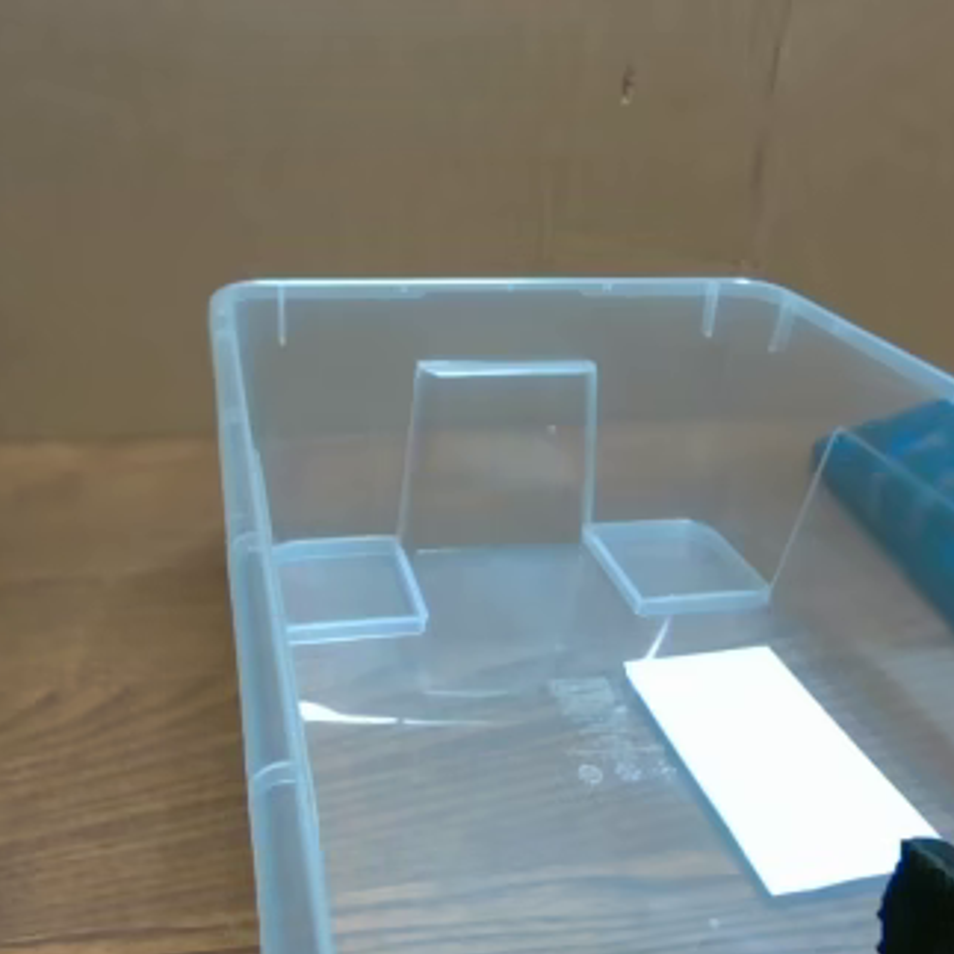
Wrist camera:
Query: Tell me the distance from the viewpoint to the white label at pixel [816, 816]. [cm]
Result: 34.0 centimeters.
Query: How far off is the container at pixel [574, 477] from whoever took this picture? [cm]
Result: 48.6 centimeters.
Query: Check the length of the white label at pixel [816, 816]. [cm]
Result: 11.8 centimeters.
